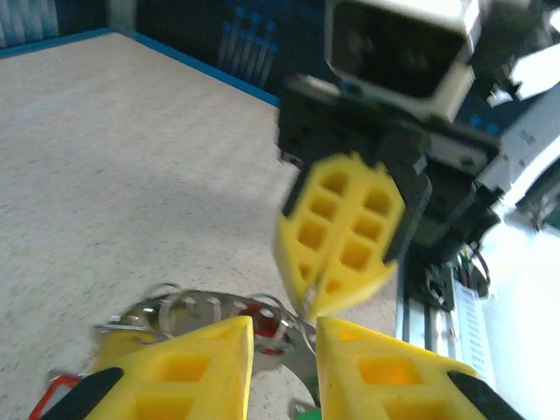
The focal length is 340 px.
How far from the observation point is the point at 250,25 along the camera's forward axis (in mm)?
720

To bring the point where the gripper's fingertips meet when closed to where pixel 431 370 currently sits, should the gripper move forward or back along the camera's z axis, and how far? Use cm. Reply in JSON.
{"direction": "back", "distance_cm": 3.0}

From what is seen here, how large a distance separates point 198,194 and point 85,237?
0.491 ft

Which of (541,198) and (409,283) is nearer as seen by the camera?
(409,283)

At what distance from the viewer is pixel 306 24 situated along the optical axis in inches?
27.03

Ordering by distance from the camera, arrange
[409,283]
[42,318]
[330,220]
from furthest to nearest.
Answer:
1. [409,283]
2. [42,318]
3. [330,220]

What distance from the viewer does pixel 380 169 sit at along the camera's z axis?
0.453 feet

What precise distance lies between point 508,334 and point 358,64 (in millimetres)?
494

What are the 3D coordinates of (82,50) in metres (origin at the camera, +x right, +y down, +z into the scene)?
(-0.380, -0.306, 0.648)

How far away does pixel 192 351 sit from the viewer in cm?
7.0

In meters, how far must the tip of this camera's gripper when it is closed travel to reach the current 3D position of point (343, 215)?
0.058

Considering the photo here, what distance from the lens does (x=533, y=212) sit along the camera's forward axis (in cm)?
72.1

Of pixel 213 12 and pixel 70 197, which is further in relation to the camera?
pixel 213 12

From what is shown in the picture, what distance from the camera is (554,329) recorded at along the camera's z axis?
0.498m

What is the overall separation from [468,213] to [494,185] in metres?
0.044

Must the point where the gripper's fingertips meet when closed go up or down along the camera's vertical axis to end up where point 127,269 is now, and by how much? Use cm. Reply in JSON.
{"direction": "down", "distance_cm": 2.7}

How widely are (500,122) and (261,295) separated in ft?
1.940

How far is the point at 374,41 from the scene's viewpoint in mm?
111

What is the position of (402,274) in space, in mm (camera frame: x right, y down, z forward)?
(174, 91, 479)

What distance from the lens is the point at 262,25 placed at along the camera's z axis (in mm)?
712

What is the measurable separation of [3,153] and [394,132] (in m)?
0.467

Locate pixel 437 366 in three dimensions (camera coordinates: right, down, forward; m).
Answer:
(0.030, 0.030, 0.064)

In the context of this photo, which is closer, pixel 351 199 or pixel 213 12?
pixel 351 199

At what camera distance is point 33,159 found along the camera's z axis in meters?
0.416

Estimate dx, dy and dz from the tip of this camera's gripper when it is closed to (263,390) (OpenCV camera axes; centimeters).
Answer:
(-1.6, 13.1, 21.5)

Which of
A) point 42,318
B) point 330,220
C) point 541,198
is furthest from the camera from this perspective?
point 541,198

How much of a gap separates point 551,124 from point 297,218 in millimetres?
393
